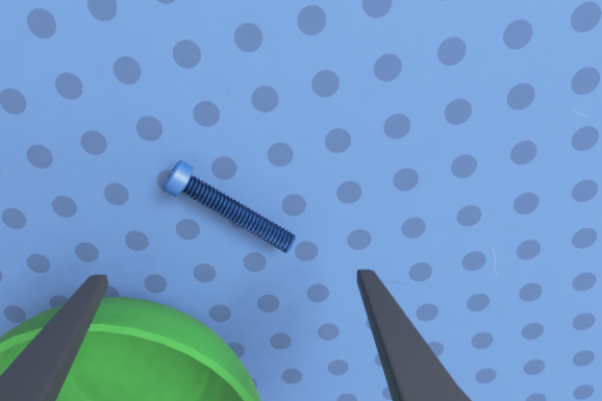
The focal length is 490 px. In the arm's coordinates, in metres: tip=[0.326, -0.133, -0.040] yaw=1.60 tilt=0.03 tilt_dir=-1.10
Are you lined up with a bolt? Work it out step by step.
Bolt: at (226, 206)
Going straight down, the gripper lands at: (240, 218)
Offset right in the image ~ -0.004 m
Offset up in the image ~ 0.009 m
Image right, in the arm's axes = (cos(yaw), sin(yaw)) = (cos(1.60), sin(1.60)) = (-0.029, 1.000)
Image up, in the arm's axes = (-sin(yaw), cos(yaw)) = (-1.000, -0.029)
Move = offset right * image right + offset up * image up = -0.004 * (-0.029, 1.000) + 0.009 * (-1.000, -0.029) = (-0.009, -0.004) m
Goal = tip + move = (0.326, -0.133) + (-0.009, -0.004) = (0.317, -0.137) m
Length of the move = sqrt((-0.009)**2 + (-0.004)**2) = 0.010 m
Lined up (within 0.02 m)? 0.010 < 0.02, so yes
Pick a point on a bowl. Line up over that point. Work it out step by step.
Bowl: at (133, 374)
Going straight down, the gripper lands at: (240, 218)
Offset right in the image ~ -0.048 m
Offset up in the image ~ -0.076 m
Image right, in the arm's axes = (cos(yaw), sin(yaw)) = (cos(1.60), sin(1.60)) = (-0.029, 1.000)
Image up, in the arm's axes = (-sin(yaw), cos(yaw)) = (-1.000, -0.029)
Move = offset right * image right + offset up * image up = -0.048 * (-0.029, 1.000) + (-0.076) * (-1.000, -0.029) = (0.077, -0.046) m
Goal = tip + move = (0.326, -0.133) + (0.077, -0.046) = (0.403, -0.179) m
Length of the move = sqrt(0.077**2 + (-0.046)**2) = 0.090 m
Lined up to begin with (within 0.02 m)? 0.090 >= 0.02, so no
